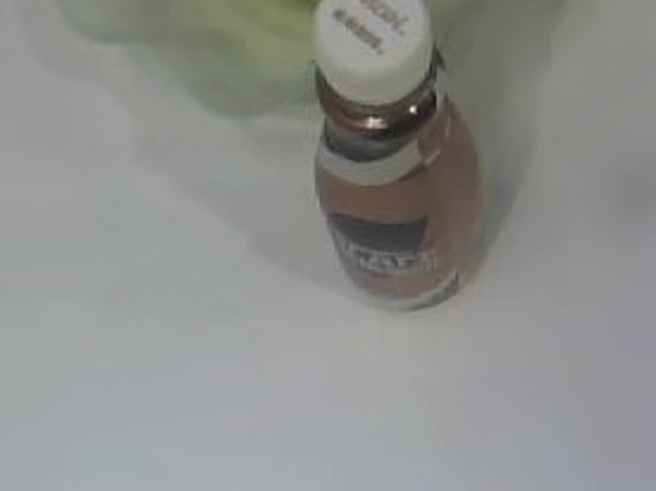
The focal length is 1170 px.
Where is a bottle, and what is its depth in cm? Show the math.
Location: (394, 168)
Edges: (315, 167), (462, 118)
Size in the image = √((462 − 315)² + (167 − 118)²) = 155 px
True size ≈ 4.9 cm
Distance from the camera = focal length × true size / size in the image = 1170 × 4.9 / 155 = 37.0 cm
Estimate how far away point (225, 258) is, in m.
0.477
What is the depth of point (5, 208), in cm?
49.1
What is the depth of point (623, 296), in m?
0.458
